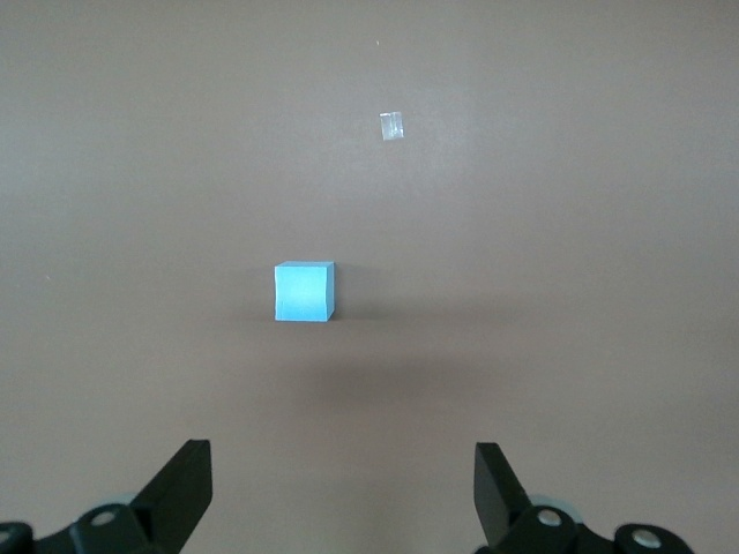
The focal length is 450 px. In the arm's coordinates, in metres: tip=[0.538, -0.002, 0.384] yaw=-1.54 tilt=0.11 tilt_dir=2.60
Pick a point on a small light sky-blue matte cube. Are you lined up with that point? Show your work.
Small light sky-blue matte cube: at (304, 283)
Going straight down, the gripper lands at: (383, 275)
Gap right in the picture ≈ -0.086 m
Gap up in the picture ≈ 0.002 m
Picture right, in the arm's axes = (cos(yaw), sin(yaw)) = (cos(-1.54), sin(-1.54)) = (0.031, -1.000)
Picture up, in the arm's axes = (-sin(yaw), cos(yaw)) = (1.000, 0.031)
Move = gap right · picture right + gap up · picture up = -0.086 · (0.031, -1.000) + 0.002 · (1.000, 0.031) = (-0.001, 0.086) m
Goal = tip + move = (0.538, -0.002) + (-0.001, 0.086) = (0.537, 0.084) m
Distance to move = √((-0.001)² + 0.086²) = 0.086 m
Lined up (within 0.02 m)? 0.086 ≥ 0.02, so no
